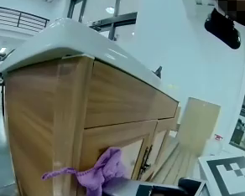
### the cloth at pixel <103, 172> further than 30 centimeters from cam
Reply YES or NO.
NO

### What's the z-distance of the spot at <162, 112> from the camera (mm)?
382 millimeters

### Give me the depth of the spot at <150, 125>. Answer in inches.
12.4 inches

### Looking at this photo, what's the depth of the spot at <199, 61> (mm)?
2426 millimeters

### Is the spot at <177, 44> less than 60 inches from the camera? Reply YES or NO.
NO

